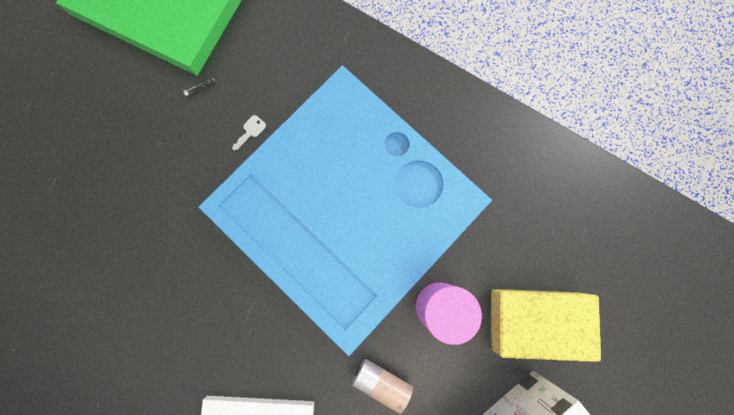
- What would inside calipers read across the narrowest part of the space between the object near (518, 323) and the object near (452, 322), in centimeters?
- 2.5 centimeters.
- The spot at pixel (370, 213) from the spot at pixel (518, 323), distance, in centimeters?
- 16.4 centimeters.
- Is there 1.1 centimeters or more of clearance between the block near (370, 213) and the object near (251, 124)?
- Yes.
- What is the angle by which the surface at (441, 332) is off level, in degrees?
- 0 degrees.
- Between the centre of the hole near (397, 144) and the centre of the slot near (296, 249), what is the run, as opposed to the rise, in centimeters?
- 13.9 centimeters.
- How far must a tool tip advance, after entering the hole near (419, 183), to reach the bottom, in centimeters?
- 0.6 centimeters.
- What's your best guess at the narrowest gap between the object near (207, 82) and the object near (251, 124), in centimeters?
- 5.4 centimeters.
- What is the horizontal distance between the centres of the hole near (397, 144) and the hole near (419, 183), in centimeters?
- 4.5 centimeters.
